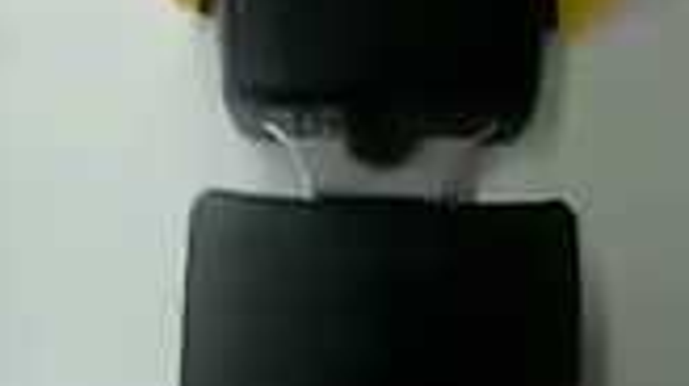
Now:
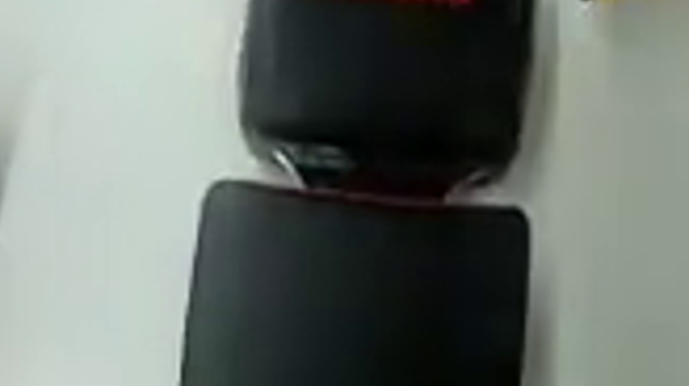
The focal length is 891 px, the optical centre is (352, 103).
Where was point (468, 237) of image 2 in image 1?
[485, 233]
